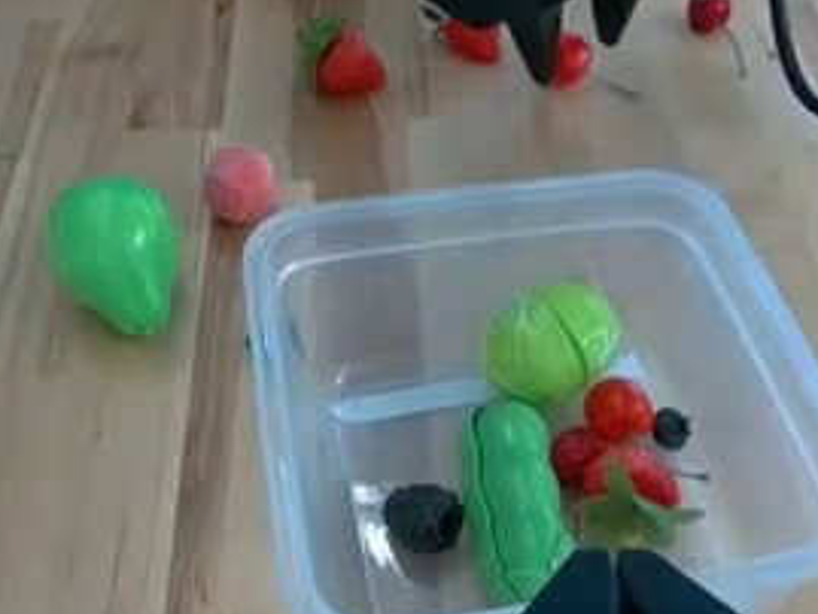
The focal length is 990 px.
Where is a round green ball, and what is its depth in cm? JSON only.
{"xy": [551, 344], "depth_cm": 35.6}
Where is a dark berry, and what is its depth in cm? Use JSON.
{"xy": [424, 518], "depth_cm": 32.4}
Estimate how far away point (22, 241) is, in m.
0.412
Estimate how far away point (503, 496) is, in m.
0.322
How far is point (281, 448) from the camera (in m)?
0.281
